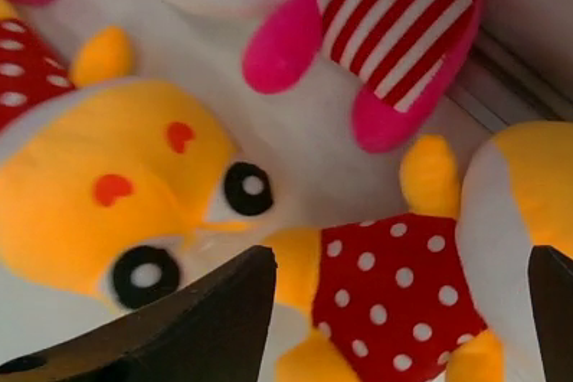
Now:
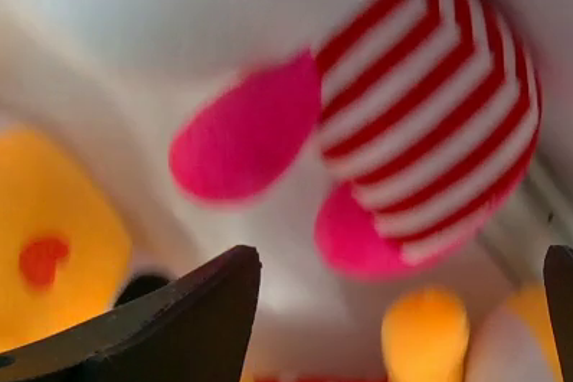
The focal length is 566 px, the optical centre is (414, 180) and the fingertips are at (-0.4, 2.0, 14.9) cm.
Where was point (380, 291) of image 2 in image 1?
[394, 148]
